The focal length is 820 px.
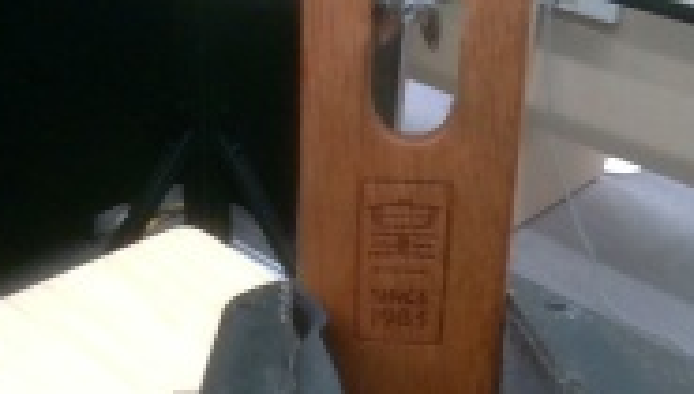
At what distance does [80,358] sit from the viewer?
0.60m

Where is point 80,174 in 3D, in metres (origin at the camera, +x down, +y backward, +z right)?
(-0.042, -1.558, -0.510)

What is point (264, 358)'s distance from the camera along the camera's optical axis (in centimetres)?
8.2

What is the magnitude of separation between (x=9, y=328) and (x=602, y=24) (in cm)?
154.2

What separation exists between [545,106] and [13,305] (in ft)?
5.17

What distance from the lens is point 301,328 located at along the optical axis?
3.66 inches

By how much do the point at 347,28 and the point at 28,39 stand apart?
54.73 inches

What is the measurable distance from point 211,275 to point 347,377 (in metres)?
0.63

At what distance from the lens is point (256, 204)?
5.987 ft

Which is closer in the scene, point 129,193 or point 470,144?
point 470,144

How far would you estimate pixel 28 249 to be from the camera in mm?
1520

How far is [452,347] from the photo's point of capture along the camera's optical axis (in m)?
0.09

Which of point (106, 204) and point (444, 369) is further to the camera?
point (106, 204)

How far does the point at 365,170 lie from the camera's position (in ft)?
0.30

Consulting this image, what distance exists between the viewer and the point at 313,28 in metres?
0.09

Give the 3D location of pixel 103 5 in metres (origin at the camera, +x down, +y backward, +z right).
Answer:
(-0.330, -1.450, -0.426)
